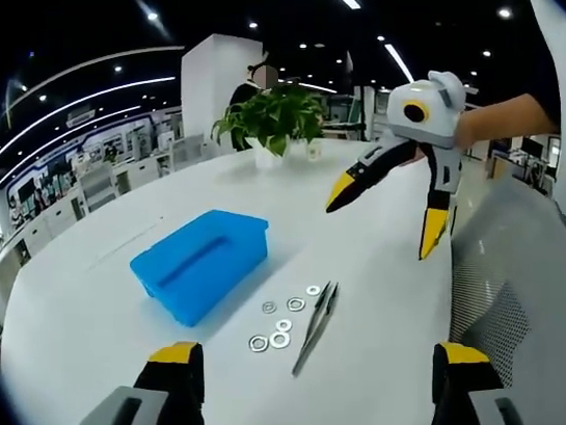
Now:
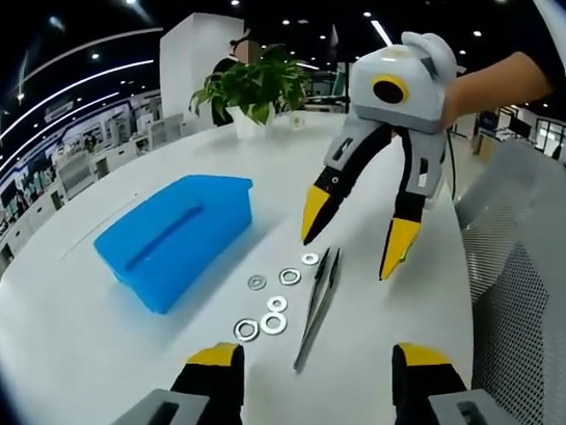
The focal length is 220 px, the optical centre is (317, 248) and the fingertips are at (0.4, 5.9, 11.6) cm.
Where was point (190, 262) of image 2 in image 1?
[216, 287]
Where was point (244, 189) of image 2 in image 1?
[261, 229]
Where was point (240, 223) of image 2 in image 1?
[257, 257]
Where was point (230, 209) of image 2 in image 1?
[248, 244]
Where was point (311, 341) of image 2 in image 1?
[307, 354]
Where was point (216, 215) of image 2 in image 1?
[237, 248]
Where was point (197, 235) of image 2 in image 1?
[223, 267]
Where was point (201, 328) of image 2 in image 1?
[223, 340]
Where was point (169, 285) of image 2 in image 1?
[197, 303]
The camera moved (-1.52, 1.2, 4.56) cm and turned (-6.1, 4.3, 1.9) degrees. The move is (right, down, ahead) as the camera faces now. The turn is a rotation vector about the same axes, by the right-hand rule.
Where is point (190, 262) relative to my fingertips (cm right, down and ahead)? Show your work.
In image 1: (216, 287)
Lens distortion: too large to triangulate
Depth by eye ≈ 17.1 cm
Right of the camera ≈ -11.2 cm
Down from the camera ≈ 1.2 cm
Offset = (right, down, depth) − fingertips = (-11.2, 1.2, 17.1) − (0.4, 5.9, 11.6) = (-11.6, -4.7, 5.5) cm
Between the fingers? no
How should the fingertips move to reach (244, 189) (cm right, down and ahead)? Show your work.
In image 1: (261, 229)
Lens distortion: too large to triangulate
Depth by eye ≈ 22.2 cm
Right of the camera ≈ -7.8 cm
Down from the camera ≈ -6.3 cm
Offset = (right, down, depth) − fingertips = (-7.8, -6.3, 22.2) − (0.4, 5.9, 11.6) = (-8.2, -12.2, 10.6) cm
Between the fingers? no
